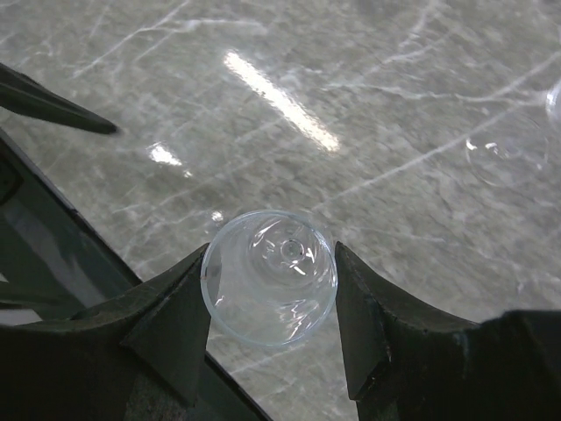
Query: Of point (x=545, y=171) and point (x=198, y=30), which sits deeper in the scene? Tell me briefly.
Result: Measured from the camera, the farther of point (x=545, y=171) and point (x=198, y=30) is point (x=198, y=30).
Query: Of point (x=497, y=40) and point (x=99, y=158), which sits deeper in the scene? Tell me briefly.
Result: Measured from the camera, the farther of point (x=497, y=40) and point (x=99, y=158) is point (x=99, y=158).
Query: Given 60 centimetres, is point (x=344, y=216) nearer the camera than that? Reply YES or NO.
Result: YES
